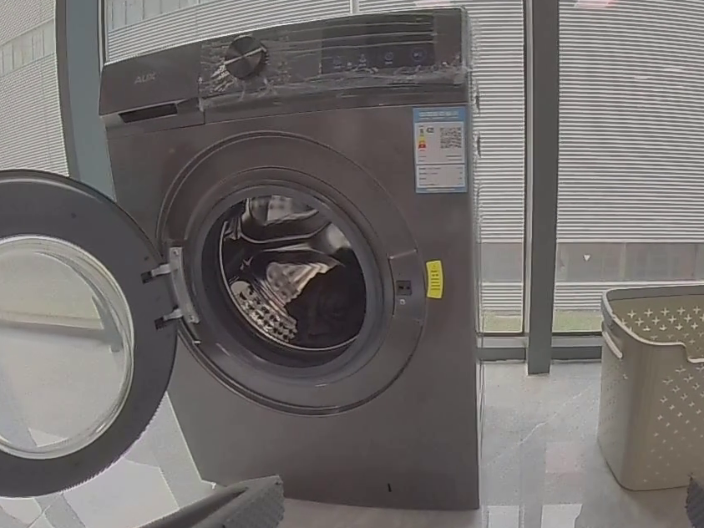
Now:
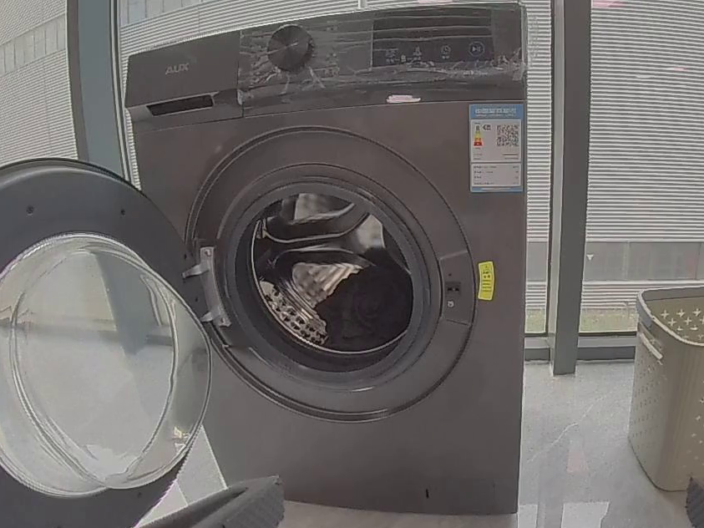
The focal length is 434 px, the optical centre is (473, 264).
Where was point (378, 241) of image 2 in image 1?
[346, 241]
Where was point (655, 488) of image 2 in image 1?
[621, 487]
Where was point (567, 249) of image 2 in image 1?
[538, 250]
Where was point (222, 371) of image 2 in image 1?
[191, 366]
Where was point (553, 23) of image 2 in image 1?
[525, 26]
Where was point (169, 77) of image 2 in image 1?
[138, 86]
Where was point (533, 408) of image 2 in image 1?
[503, 407]
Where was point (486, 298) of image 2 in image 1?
[436, 297]
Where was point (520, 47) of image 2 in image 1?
[461, 51]
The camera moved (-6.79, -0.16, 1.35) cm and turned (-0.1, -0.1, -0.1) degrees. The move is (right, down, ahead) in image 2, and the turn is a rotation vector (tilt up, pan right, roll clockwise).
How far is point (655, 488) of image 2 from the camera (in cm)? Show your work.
Same point in image 1: (621, 487)
Lens distortion: too large to triangulate
Estimated depth ≈ 77.2 cm
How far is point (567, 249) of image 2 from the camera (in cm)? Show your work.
Same point in image 1: (538, 250)
Lens distortion: small
Corrected for the turn = (538, 250) rotated by (0.1, 0.1, 0.1) degrees = (539, 249)
Shift in x = 539 - 567 = -28 px
Pixels from centre = 539 - 473 = 66 px
Depth = (focal length * move right - pixels from centre * move ahead) / shift = (434 * (-6.79) - 66 * 1.35) / (-28) = (-2946.86 - 89.1) / (-28) = -3035.96 / (-28) = 108.4 cm
